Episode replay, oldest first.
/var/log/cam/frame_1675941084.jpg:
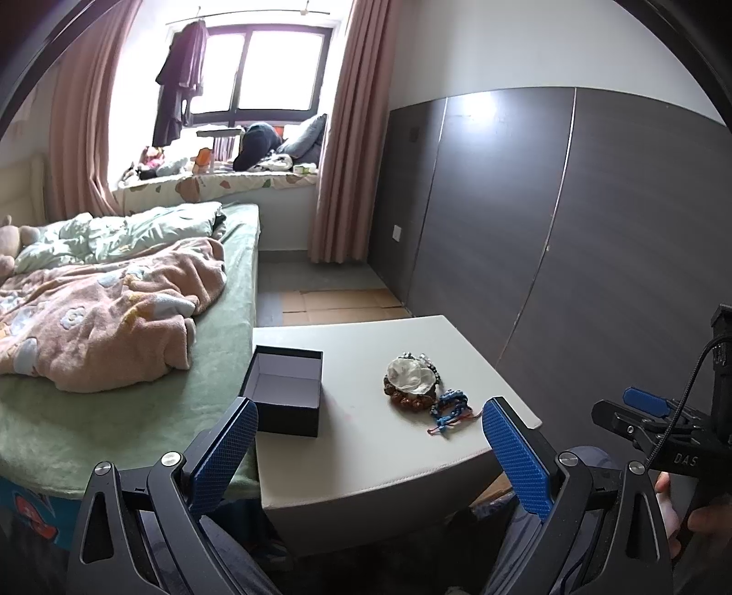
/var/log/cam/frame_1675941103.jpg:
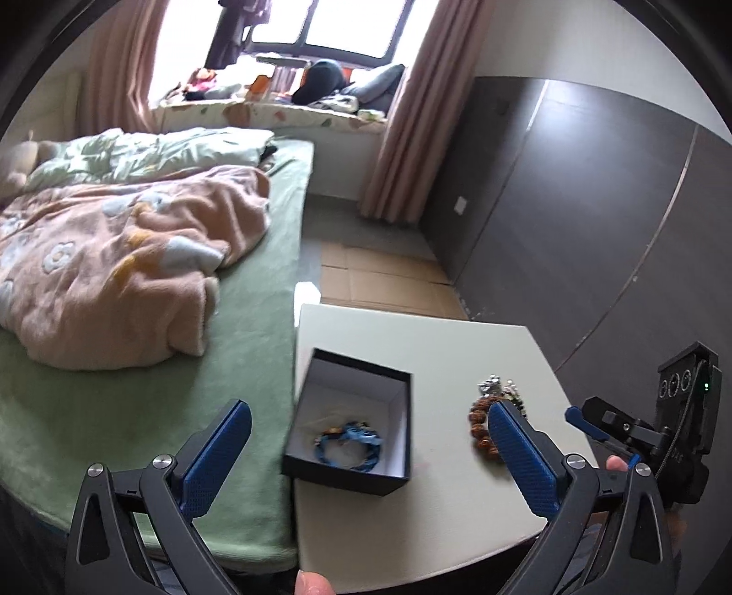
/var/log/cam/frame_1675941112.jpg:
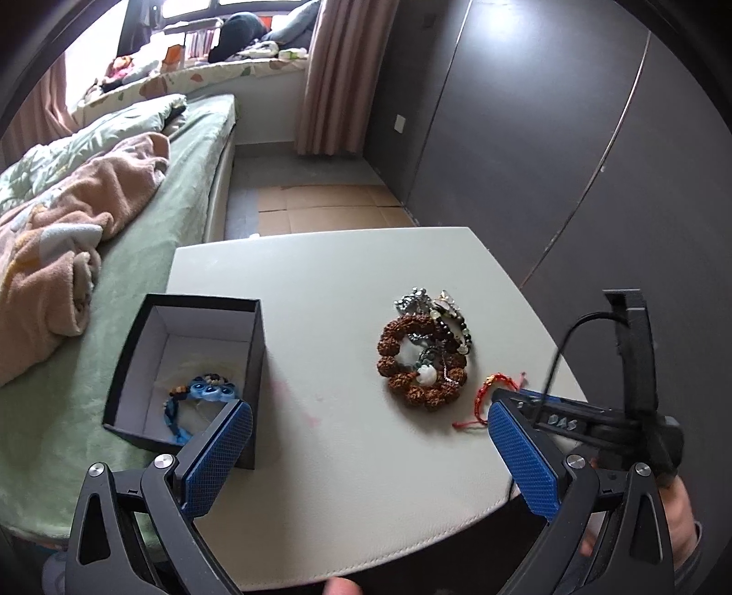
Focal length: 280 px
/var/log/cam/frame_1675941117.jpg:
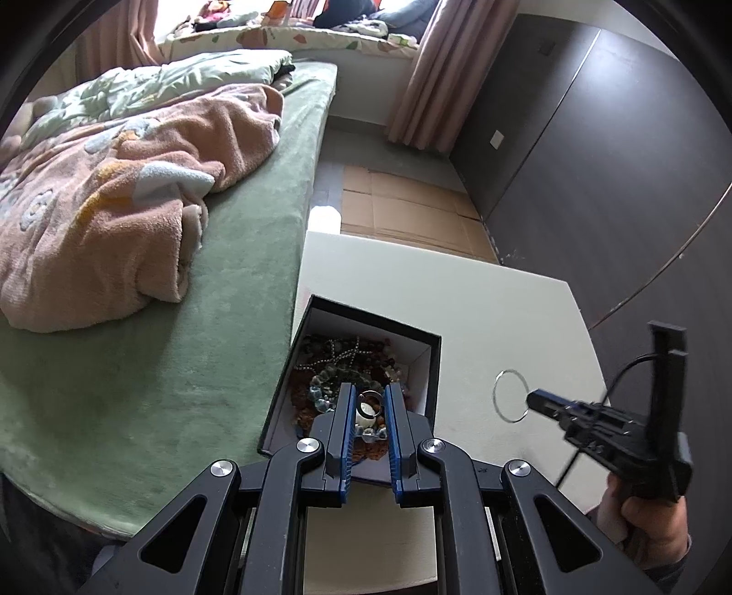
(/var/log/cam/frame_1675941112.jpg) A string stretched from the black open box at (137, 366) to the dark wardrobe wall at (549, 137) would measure three feet.
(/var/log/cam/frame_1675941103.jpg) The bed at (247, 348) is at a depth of one foot.
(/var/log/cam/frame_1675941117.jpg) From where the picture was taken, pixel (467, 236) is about four feet away.
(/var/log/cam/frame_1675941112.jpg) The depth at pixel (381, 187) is five feet.
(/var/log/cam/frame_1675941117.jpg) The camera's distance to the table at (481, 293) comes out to one foot.
